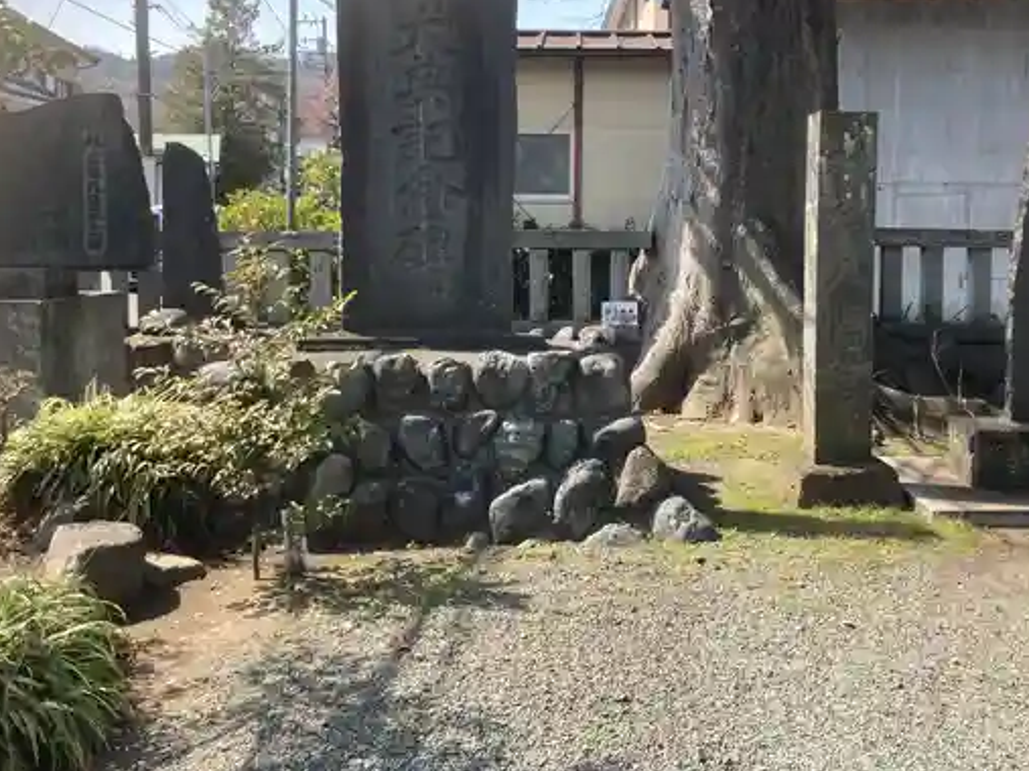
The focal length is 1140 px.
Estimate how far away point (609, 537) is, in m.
5.162
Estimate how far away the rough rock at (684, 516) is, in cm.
526.2
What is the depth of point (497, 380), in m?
5.789
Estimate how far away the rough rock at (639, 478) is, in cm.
556.6
